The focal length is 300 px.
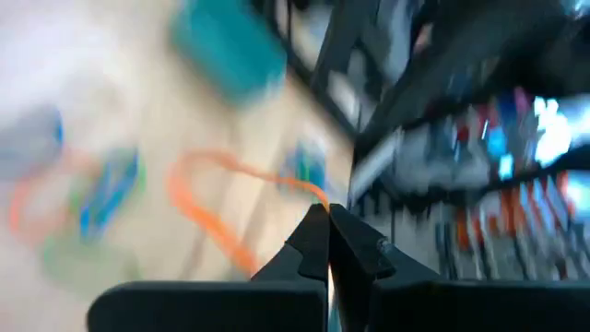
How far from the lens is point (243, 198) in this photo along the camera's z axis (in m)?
0.38

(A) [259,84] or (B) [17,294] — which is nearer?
(B) [17,294]

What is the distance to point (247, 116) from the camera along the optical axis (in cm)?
43.3

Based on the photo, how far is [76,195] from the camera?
242mm

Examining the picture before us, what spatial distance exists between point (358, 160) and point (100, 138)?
0.50 metres

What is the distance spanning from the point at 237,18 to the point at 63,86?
244 mm

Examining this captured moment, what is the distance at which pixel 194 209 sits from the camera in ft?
1.05

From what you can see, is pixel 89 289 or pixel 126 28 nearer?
pixel 89 289

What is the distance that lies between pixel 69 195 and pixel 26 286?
0.225ft

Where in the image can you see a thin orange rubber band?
(222, 207)

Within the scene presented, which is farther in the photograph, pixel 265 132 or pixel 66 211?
pixel 265 132

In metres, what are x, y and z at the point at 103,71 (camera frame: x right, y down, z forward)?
(-0.192, -0.097, 0.293)

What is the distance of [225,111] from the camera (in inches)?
15.84

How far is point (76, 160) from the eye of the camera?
250mm

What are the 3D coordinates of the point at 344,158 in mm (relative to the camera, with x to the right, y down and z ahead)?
(96, -22, 618)

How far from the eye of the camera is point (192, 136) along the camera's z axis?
34.8 centimetres

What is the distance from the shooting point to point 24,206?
215 millimetres

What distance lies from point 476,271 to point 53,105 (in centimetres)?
357.4
